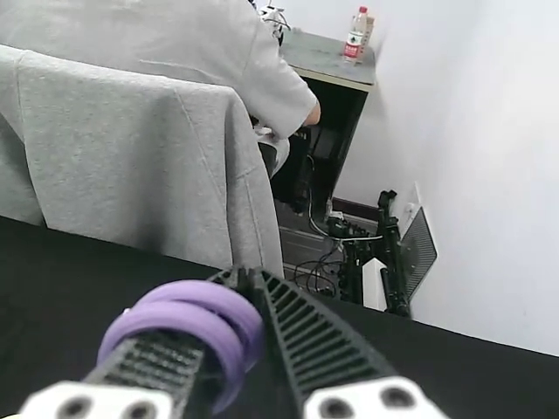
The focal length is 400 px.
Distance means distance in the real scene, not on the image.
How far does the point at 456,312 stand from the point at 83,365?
0.890 m

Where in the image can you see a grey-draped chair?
(131,157)

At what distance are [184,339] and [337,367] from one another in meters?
0.036

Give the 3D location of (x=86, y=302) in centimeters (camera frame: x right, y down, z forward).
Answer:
(-23.5, 12.1, 49.6)

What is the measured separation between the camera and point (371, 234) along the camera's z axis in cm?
166.9

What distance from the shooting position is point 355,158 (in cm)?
181.4

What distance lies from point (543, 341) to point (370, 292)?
24.30 inches

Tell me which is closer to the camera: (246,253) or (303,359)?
(303,359)

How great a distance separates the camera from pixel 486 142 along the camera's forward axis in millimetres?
1093

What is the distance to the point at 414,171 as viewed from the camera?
163.4 cm

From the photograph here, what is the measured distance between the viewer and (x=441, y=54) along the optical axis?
145.5 centimetres

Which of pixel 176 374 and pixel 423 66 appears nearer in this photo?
pixel 176 374

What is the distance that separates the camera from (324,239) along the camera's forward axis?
1.696m

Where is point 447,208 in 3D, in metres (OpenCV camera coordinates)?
(0.534, 0.008, 1.221)

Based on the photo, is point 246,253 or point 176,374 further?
point 246,253

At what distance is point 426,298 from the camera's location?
1188 millimetres

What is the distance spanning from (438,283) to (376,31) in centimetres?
105.8

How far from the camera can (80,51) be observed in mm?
574
